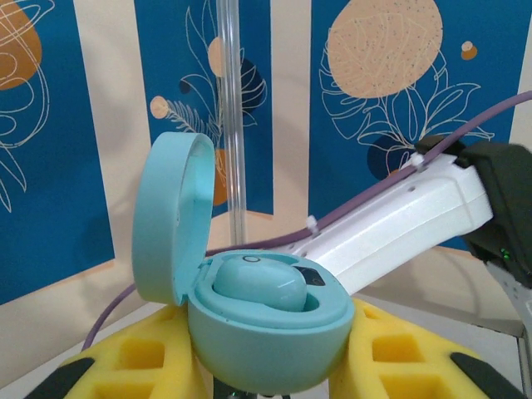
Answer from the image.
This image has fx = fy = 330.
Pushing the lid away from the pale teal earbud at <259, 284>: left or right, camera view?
Left
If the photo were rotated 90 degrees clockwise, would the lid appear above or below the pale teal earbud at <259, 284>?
Above
